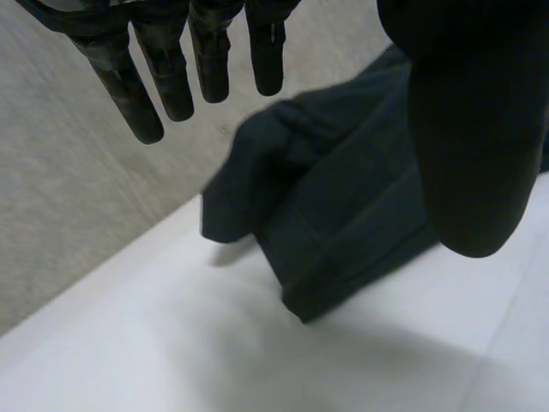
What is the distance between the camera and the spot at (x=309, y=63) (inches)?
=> around 31.2 in
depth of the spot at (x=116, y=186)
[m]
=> around 0.550 m
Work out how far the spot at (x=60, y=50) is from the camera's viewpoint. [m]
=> around 0.502 m
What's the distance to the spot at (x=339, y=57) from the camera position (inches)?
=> around 33.5 in
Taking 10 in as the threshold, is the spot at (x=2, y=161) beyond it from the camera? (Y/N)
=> Y
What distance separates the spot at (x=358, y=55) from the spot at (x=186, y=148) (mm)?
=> around 560 mm
